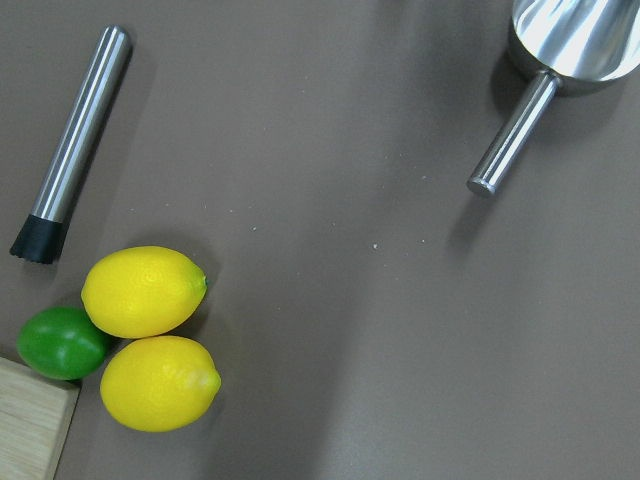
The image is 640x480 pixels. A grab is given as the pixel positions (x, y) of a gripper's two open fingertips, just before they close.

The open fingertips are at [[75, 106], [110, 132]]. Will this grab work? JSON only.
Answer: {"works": true}

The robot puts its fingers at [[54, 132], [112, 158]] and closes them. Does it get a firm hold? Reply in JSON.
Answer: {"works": true}

